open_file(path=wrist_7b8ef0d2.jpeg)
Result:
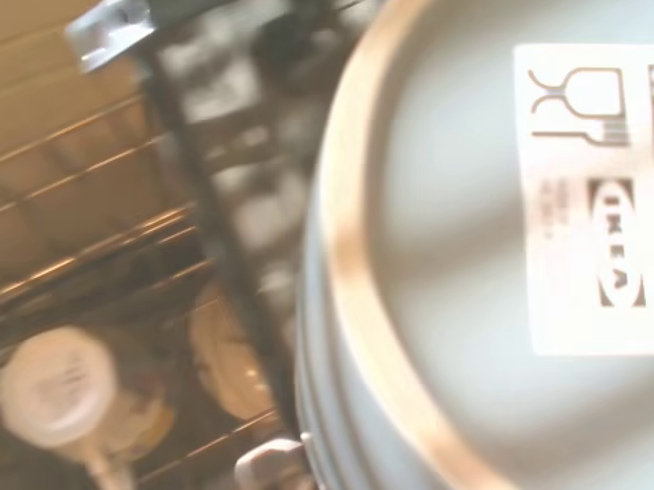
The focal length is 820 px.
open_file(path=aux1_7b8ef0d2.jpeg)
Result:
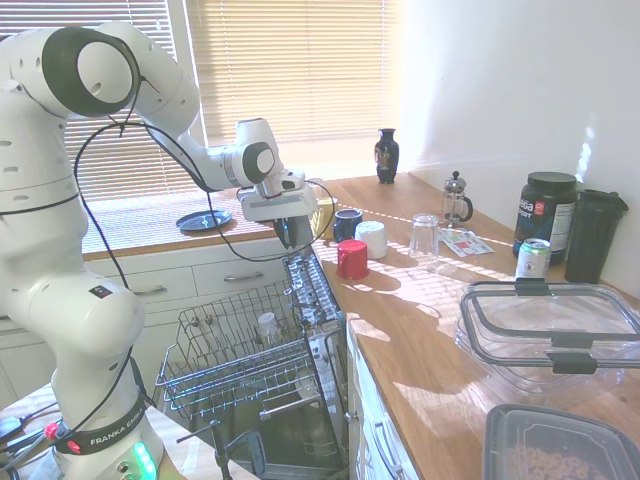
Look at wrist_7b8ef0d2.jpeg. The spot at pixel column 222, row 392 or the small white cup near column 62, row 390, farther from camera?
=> spot at pixel column 222, row 392
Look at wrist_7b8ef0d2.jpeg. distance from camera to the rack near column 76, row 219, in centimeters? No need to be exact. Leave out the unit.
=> 49
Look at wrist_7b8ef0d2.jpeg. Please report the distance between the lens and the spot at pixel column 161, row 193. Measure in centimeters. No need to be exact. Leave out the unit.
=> 51
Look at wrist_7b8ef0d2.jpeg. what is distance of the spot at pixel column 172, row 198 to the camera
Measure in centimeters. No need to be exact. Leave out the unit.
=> 53
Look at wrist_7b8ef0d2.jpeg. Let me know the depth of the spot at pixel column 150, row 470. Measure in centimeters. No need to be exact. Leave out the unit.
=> 50
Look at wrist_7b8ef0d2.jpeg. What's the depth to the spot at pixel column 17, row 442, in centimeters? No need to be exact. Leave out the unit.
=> 52
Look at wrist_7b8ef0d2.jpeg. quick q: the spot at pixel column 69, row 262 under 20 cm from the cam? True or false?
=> False
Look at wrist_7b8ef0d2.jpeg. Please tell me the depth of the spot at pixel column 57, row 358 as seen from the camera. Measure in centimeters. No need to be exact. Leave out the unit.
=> 43
